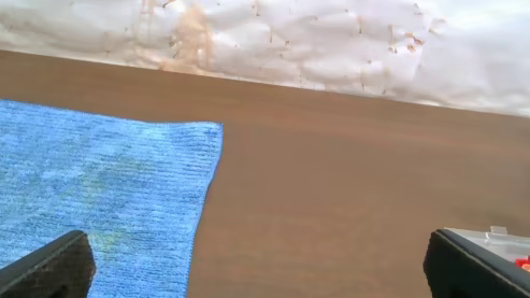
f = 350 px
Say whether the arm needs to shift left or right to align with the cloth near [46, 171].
left

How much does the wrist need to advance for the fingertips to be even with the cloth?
21.5 centimeters

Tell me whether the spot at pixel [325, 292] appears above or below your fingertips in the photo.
below

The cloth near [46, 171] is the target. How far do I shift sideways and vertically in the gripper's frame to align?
left by 22.7 centimeters / down by 13.1 centimeters

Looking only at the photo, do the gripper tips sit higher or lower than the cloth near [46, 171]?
lower

